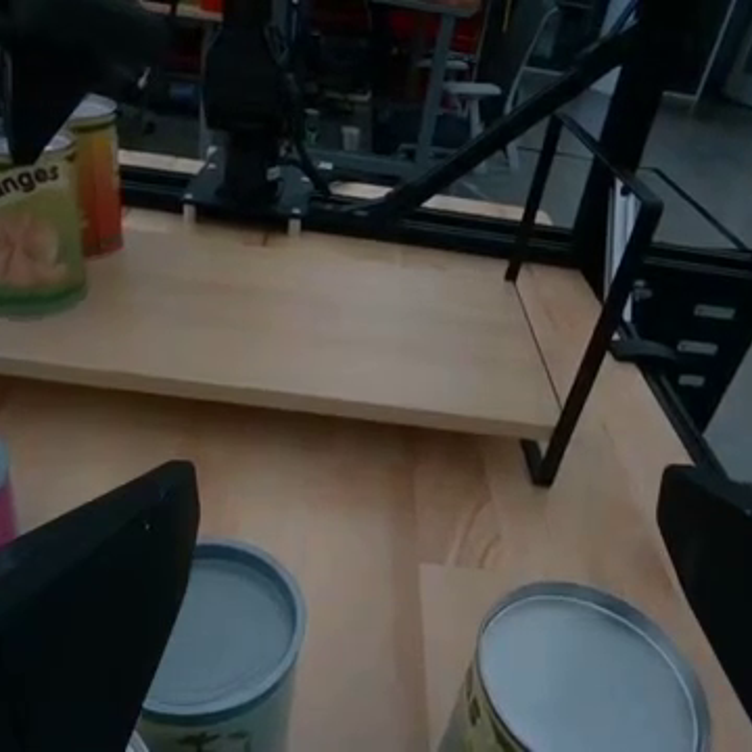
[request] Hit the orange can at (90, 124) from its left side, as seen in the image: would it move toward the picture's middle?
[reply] yes
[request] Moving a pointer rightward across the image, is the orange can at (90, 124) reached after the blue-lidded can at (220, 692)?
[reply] no
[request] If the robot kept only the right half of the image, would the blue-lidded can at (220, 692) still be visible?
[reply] no
